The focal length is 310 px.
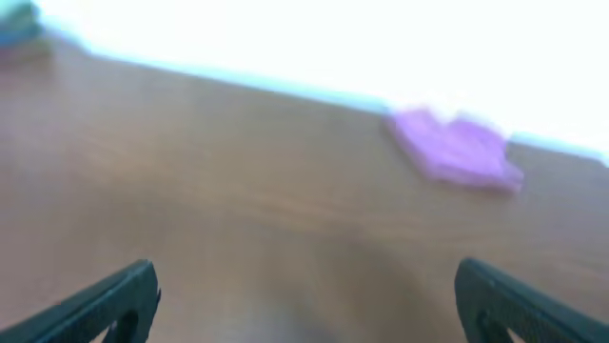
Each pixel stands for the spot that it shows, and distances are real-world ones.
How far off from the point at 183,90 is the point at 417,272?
496 millimetres

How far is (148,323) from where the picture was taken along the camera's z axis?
0.093 meters

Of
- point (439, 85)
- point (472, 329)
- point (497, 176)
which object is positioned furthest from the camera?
point (439, 85)

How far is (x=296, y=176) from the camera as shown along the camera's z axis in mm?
426

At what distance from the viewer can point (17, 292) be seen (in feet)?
0.825

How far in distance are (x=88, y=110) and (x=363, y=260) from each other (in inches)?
18.17

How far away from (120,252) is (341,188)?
26.7 centimetres

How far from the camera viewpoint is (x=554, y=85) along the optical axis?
22.17 inches

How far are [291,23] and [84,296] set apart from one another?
1.917ft

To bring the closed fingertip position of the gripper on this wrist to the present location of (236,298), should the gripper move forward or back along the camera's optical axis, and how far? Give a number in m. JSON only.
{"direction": "forward", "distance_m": 0.182}

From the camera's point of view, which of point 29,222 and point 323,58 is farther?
point 323,58

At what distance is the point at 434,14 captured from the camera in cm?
53.1

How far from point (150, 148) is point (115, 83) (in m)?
0.228

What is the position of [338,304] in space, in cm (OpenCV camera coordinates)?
(3.4, 12.5, 28.8)

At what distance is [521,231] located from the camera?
0.410m

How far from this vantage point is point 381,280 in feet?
1.034

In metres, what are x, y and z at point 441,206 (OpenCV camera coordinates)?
(0.192, 0.050, 0.425)

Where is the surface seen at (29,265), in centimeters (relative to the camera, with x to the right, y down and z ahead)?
(-24.1, 8.4, 27.0)

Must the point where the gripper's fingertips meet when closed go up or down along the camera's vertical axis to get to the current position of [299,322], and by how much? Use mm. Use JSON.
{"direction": "down", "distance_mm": 98}

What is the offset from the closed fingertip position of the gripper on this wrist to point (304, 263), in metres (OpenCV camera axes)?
(0.004, 0.061, 0.223)

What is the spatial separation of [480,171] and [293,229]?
313 millimetres

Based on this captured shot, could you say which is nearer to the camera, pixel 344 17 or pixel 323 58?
pixel 344 17

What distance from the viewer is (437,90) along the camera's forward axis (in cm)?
59.6

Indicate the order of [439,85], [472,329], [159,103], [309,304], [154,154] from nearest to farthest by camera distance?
[472,329] < [309,304] < [154,154] < [159,103] < [439,85]

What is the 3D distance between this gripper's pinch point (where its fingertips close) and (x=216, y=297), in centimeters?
21.1

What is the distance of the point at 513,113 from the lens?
0.600 meters

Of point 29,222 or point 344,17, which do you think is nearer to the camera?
point 29,222
